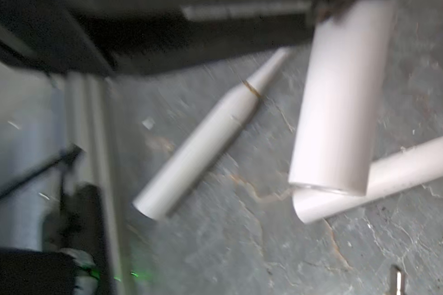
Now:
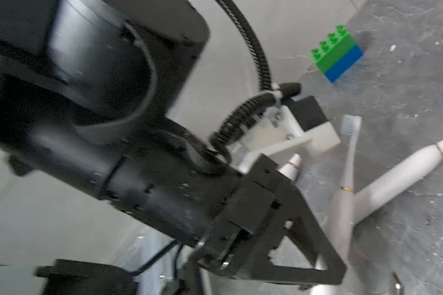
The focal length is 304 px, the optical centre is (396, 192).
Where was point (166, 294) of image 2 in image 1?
[49, 227]
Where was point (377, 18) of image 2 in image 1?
out of view
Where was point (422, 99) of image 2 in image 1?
out of view
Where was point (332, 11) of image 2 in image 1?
out of view
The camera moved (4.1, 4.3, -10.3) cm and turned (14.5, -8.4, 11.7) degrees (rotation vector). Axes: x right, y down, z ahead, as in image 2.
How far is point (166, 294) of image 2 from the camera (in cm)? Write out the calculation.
Same point in image 1: (49, 227)
Lens distortion: small, but non-square pixels can throw off triangulation
Estimated depth ≈ 42.0 cm
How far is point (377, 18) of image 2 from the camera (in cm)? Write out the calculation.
Same point in image 1: out of view, so can't triangulate
Estimated depth ≈ 47.4 cm
